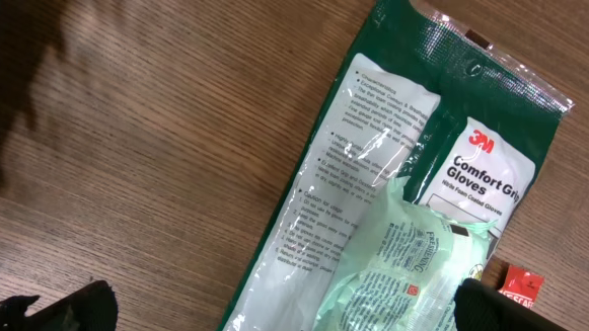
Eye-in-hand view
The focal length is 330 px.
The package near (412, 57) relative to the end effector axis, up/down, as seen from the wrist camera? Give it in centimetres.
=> 5.5 up
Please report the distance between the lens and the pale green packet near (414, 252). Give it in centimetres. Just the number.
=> 15.1
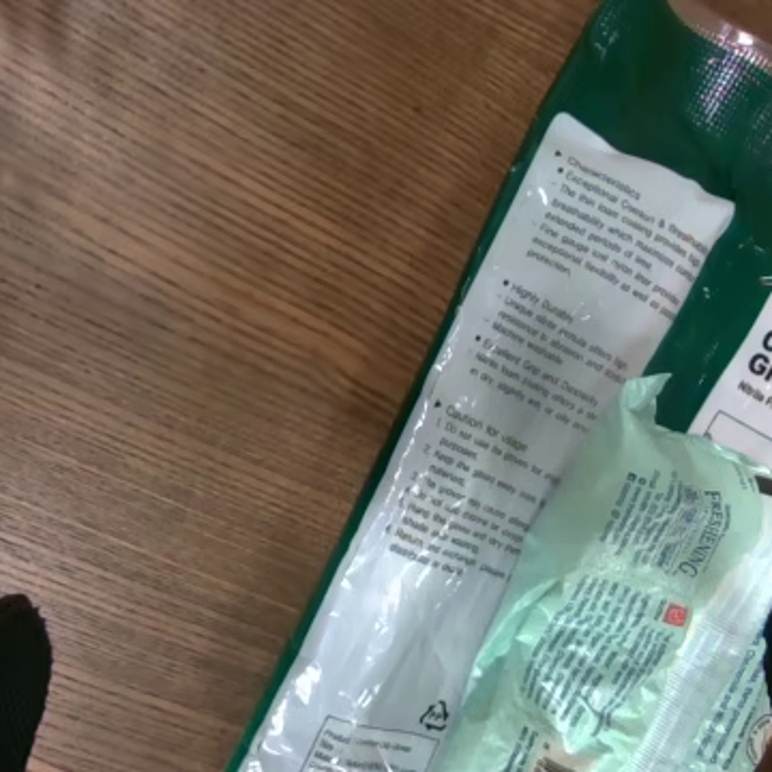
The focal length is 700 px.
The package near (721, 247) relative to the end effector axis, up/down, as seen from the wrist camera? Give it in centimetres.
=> 2.6 up
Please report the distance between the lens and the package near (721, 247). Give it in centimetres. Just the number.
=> 17.9
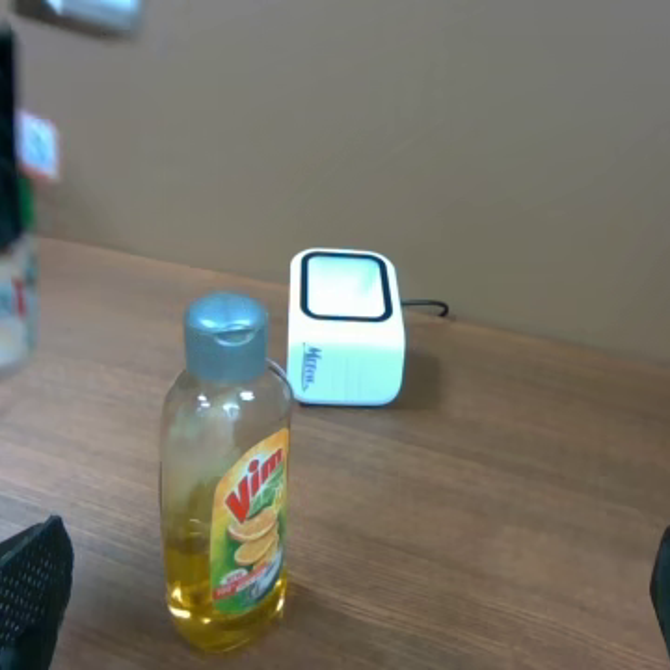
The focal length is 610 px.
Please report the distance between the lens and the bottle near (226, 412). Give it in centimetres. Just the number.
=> 22.9
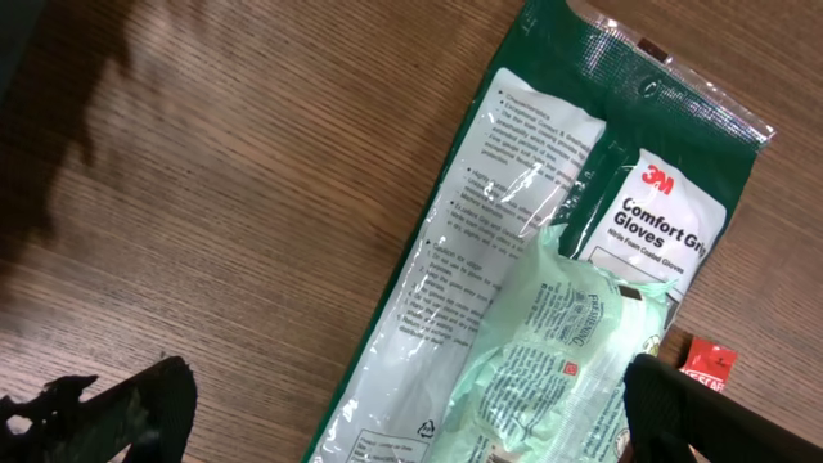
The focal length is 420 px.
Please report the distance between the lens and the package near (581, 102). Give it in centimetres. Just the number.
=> 18.0
